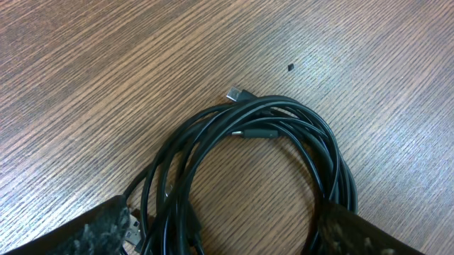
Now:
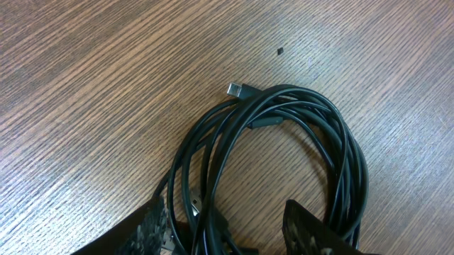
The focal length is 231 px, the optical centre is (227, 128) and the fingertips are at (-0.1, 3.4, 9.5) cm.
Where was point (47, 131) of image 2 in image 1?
[61, 148]
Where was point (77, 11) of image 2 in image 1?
[92, 31]
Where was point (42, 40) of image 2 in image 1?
[58, 59]
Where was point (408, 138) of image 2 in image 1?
[421, 154]
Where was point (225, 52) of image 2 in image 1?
[236, 69]
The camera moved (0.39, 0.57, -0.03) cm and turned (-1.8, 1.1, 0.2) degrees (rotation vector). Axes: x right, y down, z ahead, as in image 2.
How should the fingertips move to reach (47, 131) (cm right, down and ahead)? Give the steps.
Match in image 1: (61, 148)
Lens distortion: small
Without the rotation = (61, 148) rotated by (1.8, -1.1, -0.2) degrees = (55, 142)
Parallax in y = 142 - 131 = 11 px
Pixels from centre = 142 - 128 = 14 px
Depth = (focal length × move down - pixels from centre × move ahead) / parallax = (231 × 0.57 - 14 × (-0.03)) / 11 = (131.67 - (-0.42)) / 11 = 132.09 / 11 = 12.0 cm
Right of the camera ≈ -9.5 cm
Down from the camera ≈ 0.2 cm
Offset = (right, down, depth) - fingertips = (-9.5, 0.2, 12.0) - (-0.1, 3.4, 9.5) = (-9.4, -3.2, 2.5) cm
Would the fingertips close on that exact spot? no
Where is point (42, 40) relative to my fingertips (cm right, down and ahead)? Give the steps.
Match in image 1: (58, 59)
Lens distortion: small
Without the rotation = (58, 59) rotated by (1.8, -1.1, -0.2) degrees = (49, 51)
Parallax in y = 51 - 40 = 11 px
Pixels from centre = 51 - 128 = -77 px
Depth = (focal length × move down - pixels from centre × move ahead) / parallax = (231 × 0.57 - (-77) × (-0.03)) / 11 = (131.67 - 2.31) / 11 = 129.36 / 11 = 11.8 cm
Right of the camera ≈ -9.6 cm
Down from the camera ≈ -4.6 cm
Offset = (right, down, depth) - fingertips = (-9.6, -4.6, 11.8) - (-0.1, 3.4, 9.5) = (-9.5, -8.0, 2.3) cm
Would the fingertips close on that exact spot? no
